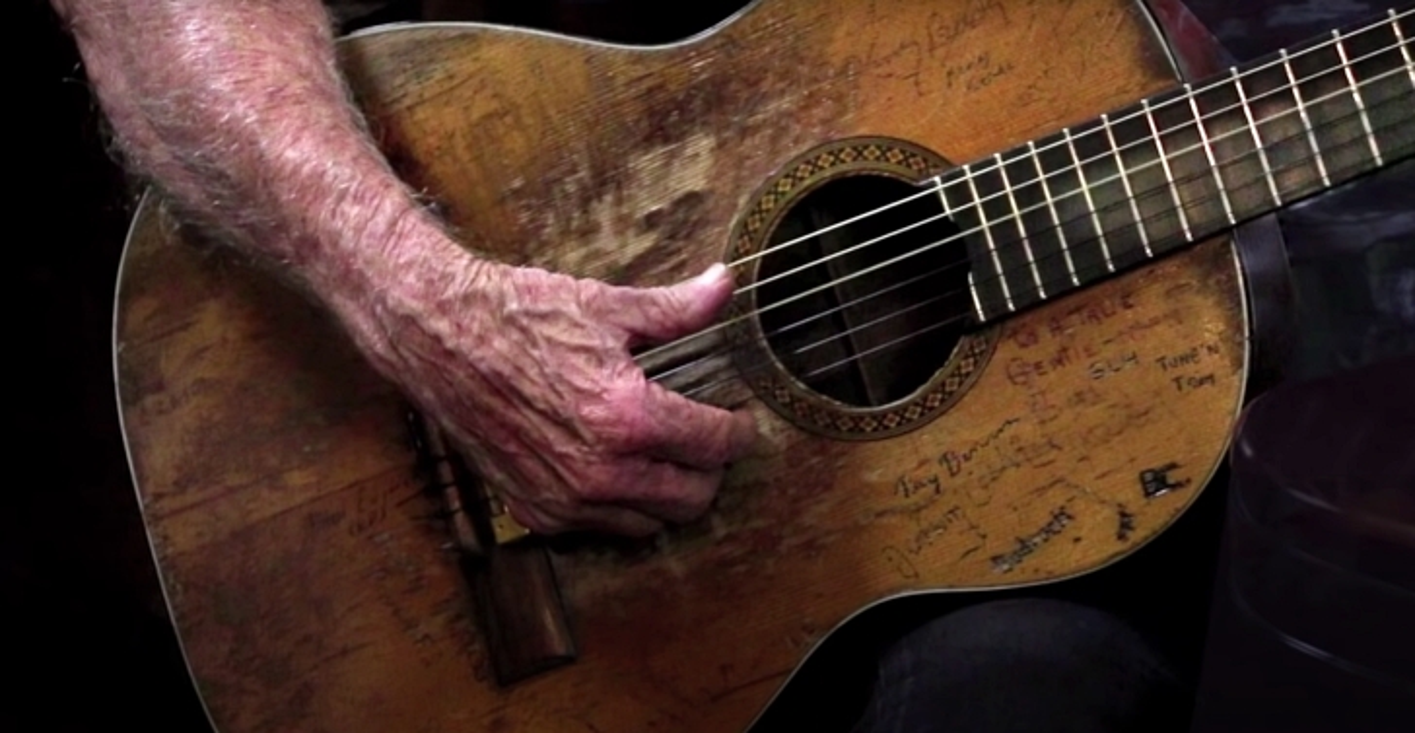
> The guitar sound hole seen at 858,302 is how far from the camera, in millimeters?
875 millimetres
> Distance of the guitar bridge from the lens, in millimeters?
852 millimetres
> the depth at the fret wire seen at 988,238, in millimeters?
851 millimetres
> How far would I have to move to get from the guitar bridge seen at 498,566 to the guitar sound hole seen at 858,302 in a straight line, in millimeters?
167 millimetres
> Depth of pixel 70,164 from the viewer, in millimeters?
948 millimetres
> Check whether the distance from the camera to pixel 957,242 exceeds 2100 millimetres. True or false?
False
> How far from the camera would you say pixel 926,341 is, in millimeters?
895 millimetres
